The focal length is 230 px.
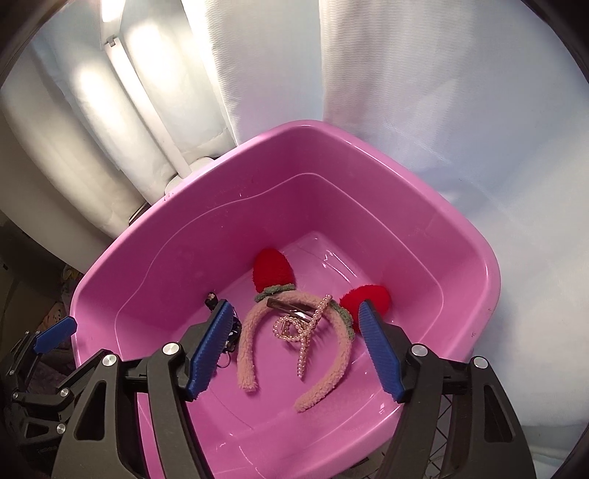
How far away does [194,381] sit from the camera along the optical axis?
0.063 m

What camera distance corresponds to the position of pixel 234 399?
245mm

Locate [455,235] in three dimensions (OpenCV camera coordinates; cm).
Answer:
(11.4, -1.1, 13.3)

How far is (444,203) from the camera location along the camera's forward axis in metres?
0.136

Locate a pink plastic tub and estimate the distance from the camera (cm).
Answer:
(154, 235), 20.2 cm

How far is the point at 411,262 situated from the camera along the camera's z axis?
0.190m

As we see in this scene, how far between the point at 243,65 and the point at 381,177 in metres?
0.156

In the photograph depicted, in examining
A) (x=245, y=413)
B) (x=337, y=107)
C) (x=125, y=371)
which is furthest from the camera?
(x=245, y=413)

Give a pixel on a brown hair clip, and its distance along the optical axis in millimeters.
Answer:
(290,307), 277 millimeters

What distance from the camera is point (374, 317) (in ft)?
0.314

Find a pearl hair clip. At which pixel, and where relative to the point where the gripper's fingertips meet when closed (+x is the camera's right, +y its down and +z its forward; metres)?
[305, 331], offset (0.010, 0.058, 0.122)

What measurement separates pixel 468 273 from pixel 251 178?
22.0cm

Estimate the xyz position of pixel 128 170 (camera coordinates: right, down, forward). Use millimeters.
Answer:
(-329, -157, 335)

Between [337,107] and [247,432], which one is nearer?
[337,107]

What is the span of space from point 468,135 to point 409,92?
52 mm

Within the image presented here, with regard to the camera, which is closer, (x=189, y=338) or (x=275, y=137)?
(x=189, y=338)

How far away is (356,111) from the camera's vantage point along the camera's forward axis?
16.7 centimetres

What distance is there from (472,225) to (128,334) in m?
0.366

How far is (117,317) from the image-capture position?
8.14 inches

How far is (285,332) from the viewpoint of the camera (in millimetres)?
271
